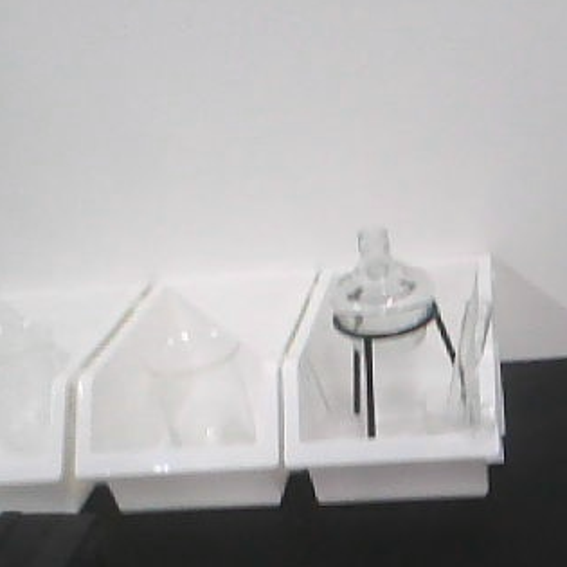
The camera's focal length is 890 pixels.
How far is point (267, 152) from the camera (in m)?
0.766
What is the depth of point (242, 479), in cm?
66.7
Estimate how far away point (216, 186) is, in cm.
78.5
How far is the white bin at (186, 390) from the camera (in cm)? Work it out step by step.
True size ≈ 15.1 cm
Edges: (80, 390), (278, 390)
Size in the image = 278 - 80 = 198 px
Distance from the camera = focal length · true size / size in the image = 890 · 15.1 / 198 = 67.9 cm
